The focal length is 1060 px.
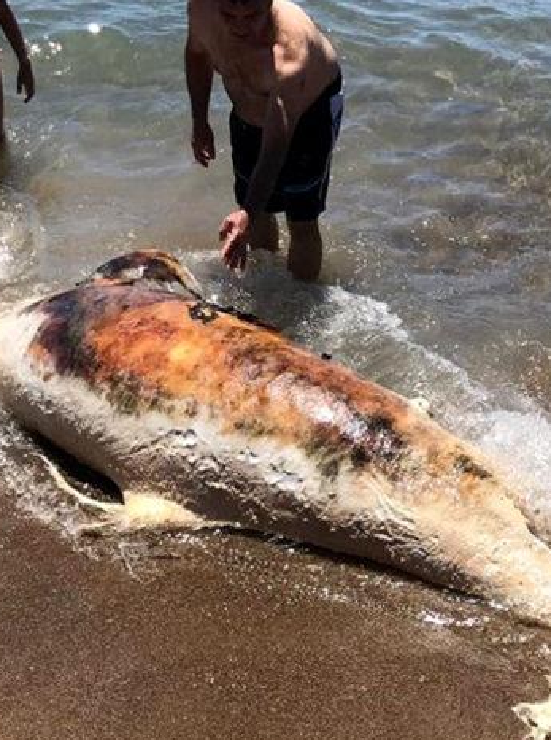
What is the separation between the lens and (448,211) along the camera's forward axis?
20.2 ft

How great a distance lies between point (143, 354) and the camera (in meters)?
3.84

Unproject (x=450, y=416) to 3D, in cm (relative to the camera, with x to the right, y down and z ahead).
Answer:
(72, 19, 433)

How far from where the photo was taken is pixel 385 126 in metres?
7.14

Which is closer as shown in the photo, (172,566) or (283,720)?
(283,720)

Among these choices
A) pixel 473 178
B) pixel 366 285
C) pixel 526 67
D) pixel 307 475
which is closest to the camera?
pixel 307 475

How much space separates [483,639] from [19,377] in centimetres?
204

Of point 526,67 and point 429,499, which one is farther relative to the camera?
point 526,67

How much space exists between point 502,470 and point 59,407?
5.35 ft

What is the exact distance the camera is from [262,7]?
4.21 metres

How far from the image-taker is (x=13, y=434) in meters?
4.17

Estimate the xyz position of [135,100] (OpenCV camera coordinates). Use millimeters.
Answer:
(-994, -1914, 7720)

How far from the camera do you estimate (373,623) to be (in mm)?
3288

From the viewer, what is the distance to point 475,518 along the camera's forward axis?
3353 millimetres

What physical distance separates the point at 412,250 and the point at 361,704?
324 cm

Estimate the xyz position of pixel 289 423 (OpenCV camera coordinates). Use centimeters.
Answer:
(5, 18, 355)

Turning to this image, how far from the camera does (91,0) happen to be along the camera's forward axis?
9599 millimetres

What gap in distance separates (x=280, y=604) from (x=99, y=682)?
62 cm

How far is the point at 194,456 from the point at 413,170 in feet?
11.7

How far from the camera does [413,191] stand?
6384 millimetres

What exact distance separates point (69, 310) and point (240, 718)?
181 centimetres

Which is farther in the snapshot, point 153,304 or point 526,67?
point 526,67

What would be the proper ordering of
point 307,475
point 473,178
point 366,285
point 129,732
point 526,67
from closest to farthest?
point 129,732 → point 307,475 → point 366,285 → point 473,178 → point 526,67
